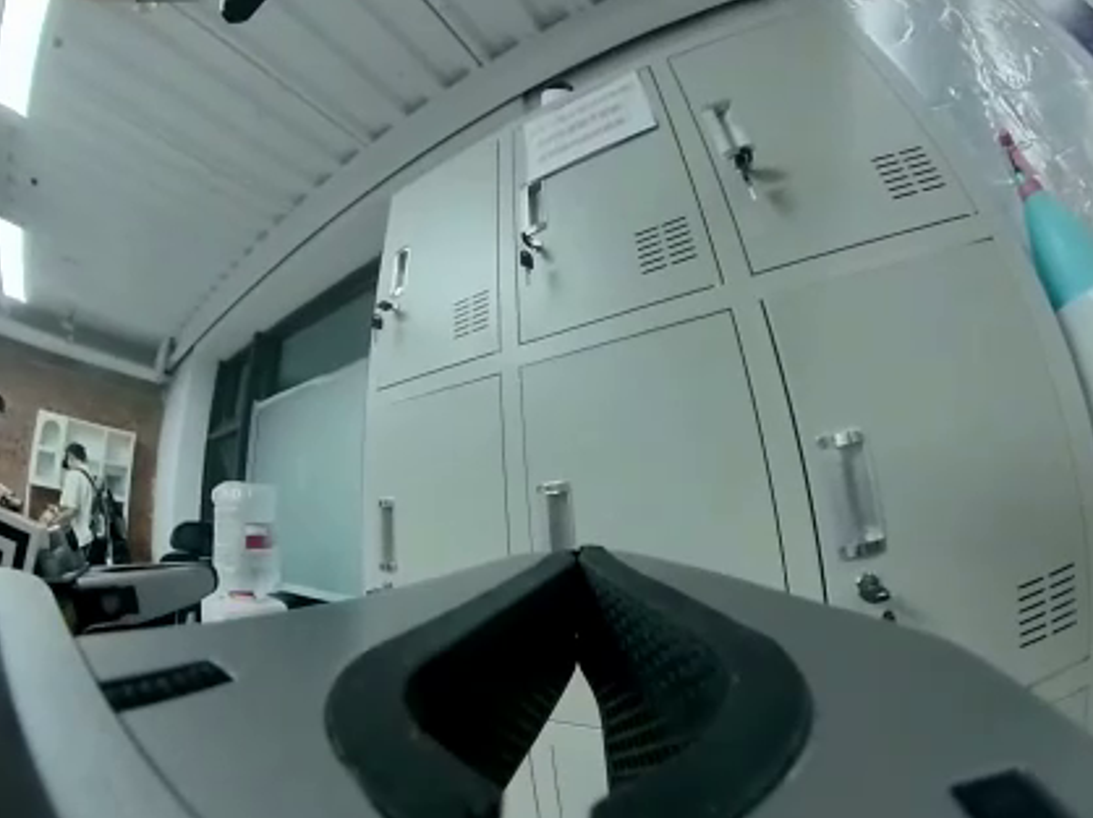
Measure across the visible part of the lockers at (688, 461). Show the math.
Actual size: about 19.7 cm
Edge pixels: (573, 485), (763, 447)
Size in the image = sqrt((763 - 573)^2 + (485 - 447)^2) = 194 px
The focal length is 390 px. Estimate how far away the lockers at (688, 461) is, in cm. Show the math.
Depth = focal length * actual size / size in the image = 390 * 19.7 / 194 = 39.6 cm
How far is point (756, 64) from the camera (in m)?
0.457
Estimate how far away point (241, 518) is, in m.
1.223
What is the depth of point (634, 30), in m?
1.189
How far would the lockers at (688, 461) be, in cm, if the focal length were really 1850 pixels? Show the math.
Depth = focal length * actual size / size in the image = 1850 * 19.7 / 194 = 187.9 cm
